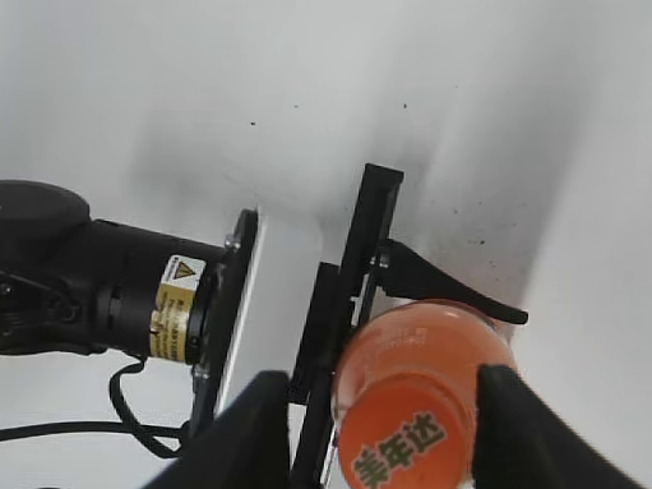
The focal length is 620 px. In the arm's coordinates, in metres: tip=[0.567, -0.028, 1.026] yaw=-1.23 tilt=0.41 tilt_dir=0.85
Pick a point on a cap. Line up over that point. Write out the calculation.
Cap: pixel (402, 457)
Where the gripper would land: (396, 397)
Offset right in the picture ≈ 0.001 m
Offset up in the picture ≈ -0.012 m
Picture right, in the arm's axes = (cos(yaw), sin(yaw)) = (cos(-1.23), sin(-1.23)) = (0.334, -0.942)
Picture up, in the arm's axes = (-sin(yaw), cos(yaw)) = (0.942, 0.334)
Move = offset right * picture right + offset up * picture up = 0.001 * (0.334, -0.942) + (-0.012) * (0.942, 0.334) = (-0.011, -0.005) m
Goal = tip + move = (0.567, -0.028) + (-0.011, -0.005) = (0.556, -0.033) m
Length of the move = sqrt((-0.011)^2 + (-0.005)^2) = 0.012 m
Lined up before the move (within 0.02 m)? 0.012 < 0.02, so yes
